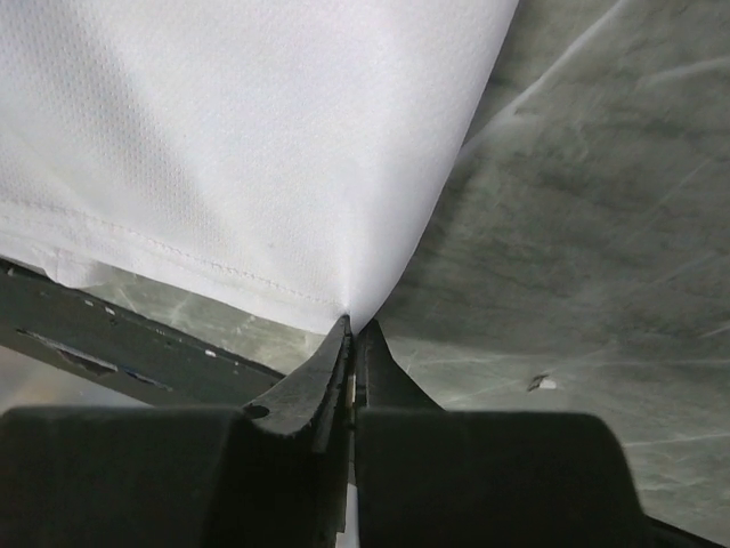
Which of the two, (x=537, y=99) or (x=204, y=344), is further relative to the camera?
(x=204, y=344)

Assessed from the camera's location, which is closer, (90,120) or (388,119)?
(388,119)

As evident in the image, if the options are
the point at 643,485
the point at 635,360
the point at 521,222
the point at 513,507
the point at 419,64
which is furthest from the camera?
the point at 643,485

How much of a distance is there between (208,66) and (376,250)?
0.189 feet

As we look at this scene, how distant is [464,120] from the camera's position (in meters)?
0.086

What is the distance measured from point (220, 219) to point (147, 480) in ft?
0.347

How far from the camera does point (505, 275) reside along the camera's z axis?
0.380 feet

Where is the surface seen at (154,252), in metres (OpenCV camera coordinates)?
(-0.075, -0.006, 0.152)

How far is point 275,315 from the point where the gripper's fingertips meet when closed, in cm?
3.3

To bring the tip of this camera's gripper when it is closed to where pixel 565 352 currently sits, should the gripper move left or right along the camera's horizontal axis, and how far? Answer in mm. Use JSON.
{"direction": "right", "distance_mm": 62}

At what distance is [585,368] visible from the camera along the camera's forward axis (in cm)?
13.5

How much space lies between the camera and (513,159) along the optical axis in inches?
3.57

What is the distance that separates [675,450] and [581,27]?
0.490 ft

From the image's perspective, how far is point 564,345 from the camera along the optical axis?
0.425ft

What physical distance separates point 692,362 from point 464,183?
0.266ft

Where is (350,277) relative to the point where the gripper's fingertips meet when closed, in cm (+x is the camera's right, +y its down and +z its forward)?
(-0.2, -1.7, -1.8)

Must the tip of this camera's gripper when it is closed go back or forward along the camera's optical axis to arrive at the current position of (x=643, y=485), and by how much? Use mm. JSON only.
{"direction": "forward", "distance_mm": 33}

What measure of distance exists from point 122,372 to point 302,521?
24.6cm

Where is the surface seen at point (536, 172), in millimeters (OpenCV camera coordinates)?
(33, -20, 91)

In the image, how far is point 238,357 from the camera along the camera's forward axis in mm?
210

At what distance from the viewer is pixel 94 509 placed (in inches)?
1.16

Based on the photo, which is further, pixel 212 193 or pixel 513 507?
pixel 212 193

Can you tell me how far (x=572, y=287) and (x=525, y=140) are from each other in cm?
4.3

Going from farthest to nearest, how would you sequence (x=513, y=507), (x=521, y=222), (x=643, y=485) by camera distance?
(x=643, y=485) → (x=521, y=222) → (x=513, y=507)

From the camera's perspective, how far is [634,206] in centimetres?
9.0

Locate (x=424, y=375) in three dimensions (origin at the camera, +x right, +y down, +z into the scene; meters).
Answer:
(0.019, 0.039, 0.168)

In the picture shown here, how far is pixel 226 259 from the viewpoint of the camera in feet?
0.470
